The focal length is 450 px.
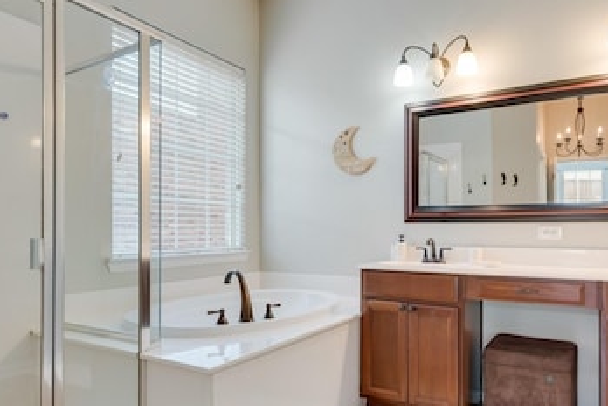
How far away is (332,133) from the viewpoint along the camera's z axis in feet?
10.9

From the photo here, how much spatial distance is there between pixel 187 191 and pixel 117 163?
963mm

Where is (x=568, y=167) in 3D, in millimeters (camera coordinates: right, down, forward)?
(1504, -198, 2485)

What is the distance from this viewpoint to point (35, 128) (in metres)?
2.10

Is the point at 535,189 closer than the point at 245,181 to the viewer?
Yes

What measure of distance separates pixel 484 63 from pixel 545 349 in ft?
5.62

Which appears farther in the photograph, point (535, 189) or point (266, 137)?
point (266, 137)

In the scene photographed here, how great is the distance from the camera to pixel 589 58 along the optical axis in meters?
2.45

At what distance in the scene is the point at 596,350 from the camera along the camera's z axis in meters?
2.37

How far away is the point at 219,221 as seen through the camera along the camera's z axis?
3.36m

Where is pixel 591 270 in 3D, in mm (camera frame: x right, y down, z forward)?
(1501, 355, 2260)

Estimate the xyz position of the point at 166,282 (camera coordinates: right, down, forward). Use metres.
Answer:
(-0.89, 0.53, 2.92)

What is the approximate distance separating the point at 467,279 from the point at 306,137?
65.0 inches

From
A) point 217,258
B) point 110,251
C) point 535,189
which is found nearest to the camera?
point 110,251

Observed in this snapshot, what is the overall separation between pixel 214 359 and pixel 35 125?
1346mm

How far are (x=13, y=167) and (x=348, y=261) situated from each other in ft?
6.81

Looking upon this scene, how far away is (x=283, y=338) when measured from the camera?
82.8 inches

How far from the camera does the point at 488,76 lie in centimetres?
275

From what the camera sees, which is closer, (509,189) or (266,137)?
(509,189)

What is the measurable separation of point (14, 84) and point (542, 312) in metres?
3.09

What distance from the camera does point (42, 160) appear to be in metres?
1.83

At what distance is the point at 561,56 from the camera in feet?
8.31

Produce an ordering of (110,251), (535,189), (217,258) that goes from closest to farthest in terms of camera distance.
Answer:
(110,251), (535,189), (217,258)
